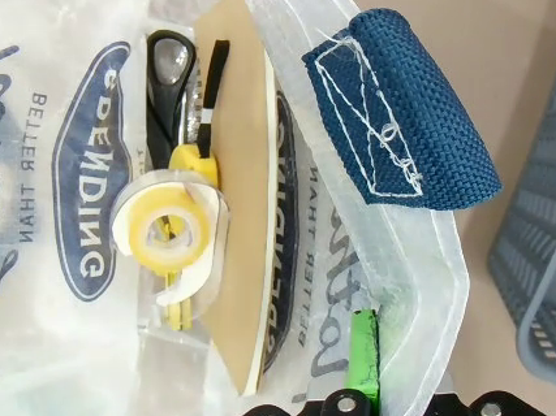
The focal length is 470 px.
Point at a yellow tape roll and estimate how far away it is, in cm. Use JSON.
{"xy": [164, 255], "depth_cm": 20.9}
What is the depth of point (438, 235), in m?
0.106
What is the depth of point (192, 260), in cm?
20.9
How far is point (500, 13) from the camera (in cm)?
30.1
